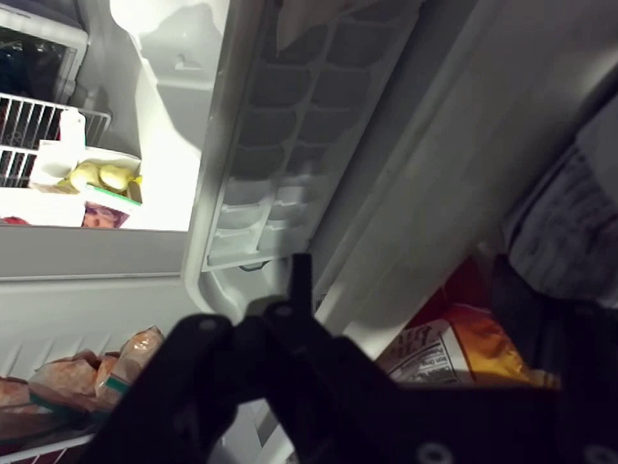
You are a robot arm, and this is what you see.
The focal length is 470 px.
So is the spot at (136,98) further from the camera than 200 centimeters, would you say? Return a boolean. false
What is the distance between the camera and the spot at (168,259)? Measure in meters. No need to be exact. 0.59
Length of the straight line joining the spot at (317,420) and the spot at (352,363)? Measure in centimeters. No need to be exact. 2
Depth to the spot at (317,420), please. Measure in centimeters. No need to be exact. 10
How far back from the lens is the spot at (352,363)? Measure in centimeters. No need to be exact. 9
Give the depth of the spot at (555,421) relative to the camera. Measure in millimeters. 85
